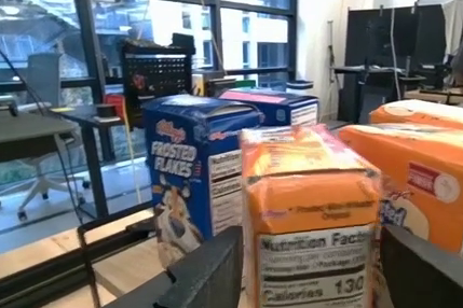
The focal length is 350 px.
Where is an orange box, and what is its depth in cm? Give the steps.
Pixel: (311, 183)
Opposite edges: (247, 250), (371, 248)
Size in the image = sqrt((371 - 247)^2 + (250 - 248)^2) = 124 px
True size ≈ 3.6 cm
Distance = focal length * true size / size in the image = 350 * 3.6 / 124 = 10.2 cm
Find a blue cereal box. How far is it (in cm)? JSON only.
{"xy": [289, 109], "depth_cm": 23.8}
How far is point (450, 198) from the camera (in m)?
0.109
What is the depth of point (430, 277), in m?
0.076
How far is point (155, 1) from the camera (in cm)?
351.5
